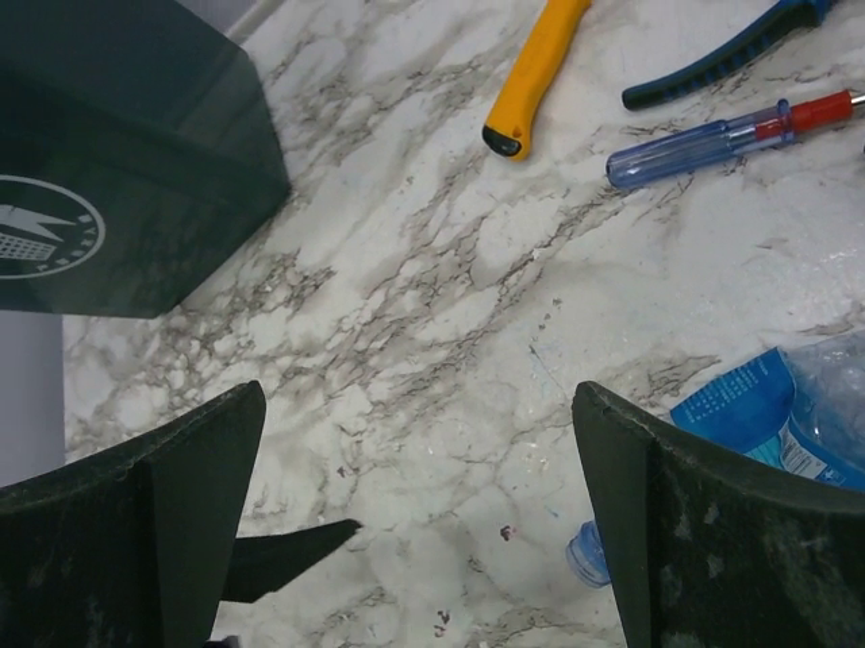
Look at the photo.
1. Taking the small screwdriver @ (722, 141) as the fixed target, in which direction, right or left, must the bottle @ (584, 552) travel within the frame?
Right
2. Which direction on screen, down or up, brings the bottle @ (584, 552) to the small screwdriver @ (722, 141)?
Up
